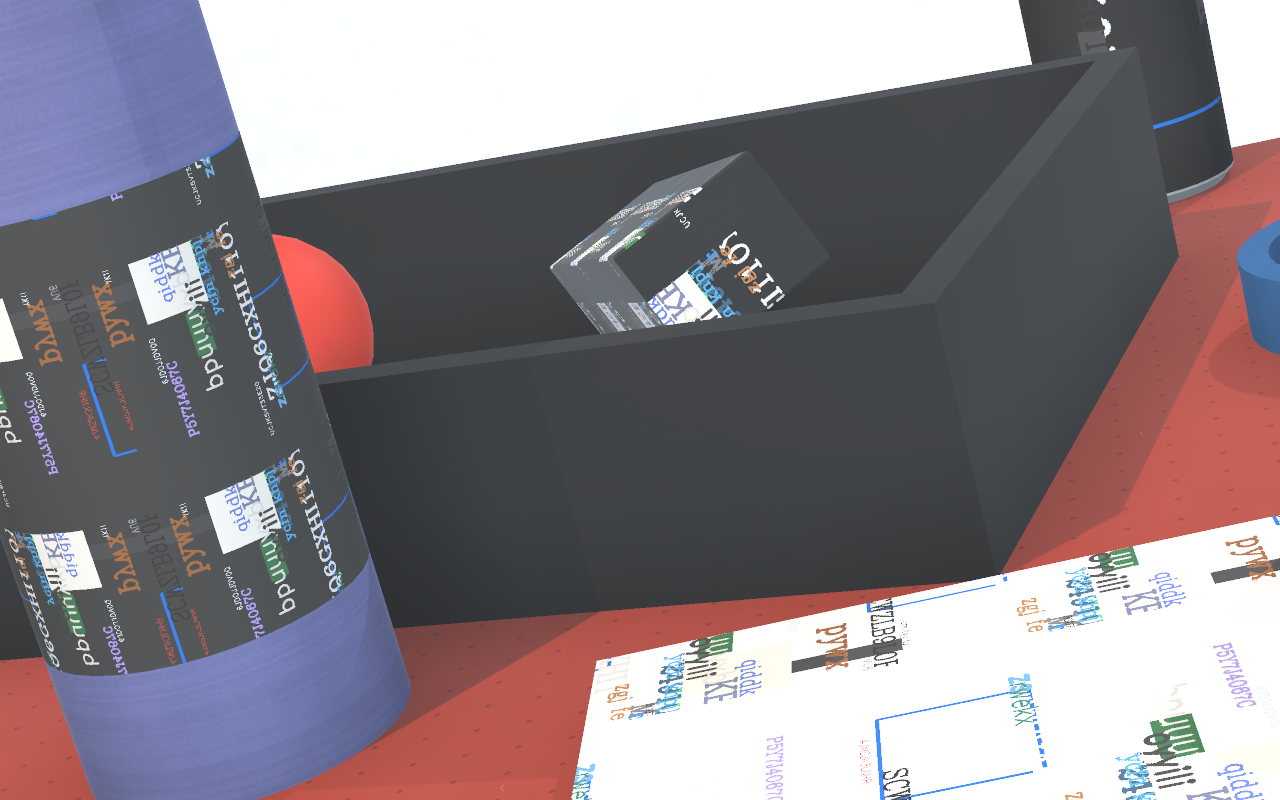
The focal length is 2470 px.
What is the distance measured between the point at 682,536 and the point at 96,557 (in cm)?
15.5

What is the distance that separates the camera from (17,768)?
0.678 metres

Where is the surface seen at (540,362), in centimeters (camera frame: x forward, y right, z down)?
(65.5, -2.6, -1.0)

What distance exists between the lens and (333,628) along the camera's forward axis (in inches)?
24.50

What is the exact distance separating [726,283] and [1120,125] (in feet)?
0.577

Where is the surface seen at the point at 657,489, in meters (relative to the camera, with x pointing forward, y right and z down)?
(0.656, 0.005, 0.024)

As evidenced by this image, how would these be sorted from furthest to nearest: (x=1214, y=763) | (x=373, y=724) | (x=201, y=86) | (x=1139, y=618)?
1. (x=373, y=724)
2. (x=201, y=86)
3. (x=1139, y=618)
4. (x=1214, y=763)

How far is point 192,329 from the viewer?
0.590 metres

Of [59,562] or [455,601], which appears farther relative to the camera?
[455,601]

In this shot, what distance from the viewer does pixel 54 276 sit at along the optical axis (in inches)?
22.69

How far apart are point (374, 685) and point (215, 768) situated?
0.046 metres

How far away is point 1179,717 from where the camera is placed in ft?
1.665

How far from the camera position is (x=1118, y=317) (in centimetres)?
76.8

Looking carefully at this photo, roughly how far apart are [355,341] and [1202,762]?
45.6cm

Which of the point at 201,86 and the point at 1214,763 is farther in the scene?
the point at 201,86

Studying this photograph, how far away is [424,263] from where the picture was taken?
951 millimetres

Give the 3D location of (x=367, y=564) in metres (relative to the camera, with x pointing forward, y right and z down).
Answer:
(0.642, -0.071, 0.043)

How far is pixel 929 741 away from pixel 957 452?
11.3 cm

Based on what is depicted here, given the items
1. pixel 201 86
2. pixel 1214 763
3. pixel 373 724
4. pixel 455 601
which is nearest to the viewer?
pixel 1214 763

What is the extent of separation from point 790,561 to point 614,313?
16.1cm

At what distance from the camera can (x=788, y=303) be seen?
900 millimetres

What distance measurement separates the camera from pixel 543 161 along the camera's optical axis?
0.915 m
